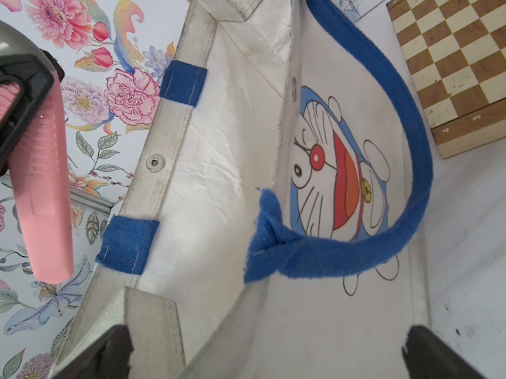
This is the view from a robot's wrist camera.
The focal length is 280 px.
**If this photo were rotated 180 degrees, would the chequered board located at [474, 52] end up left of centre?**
Yes.

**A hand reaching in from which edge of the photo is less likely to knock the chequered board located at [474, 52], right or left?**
Left.

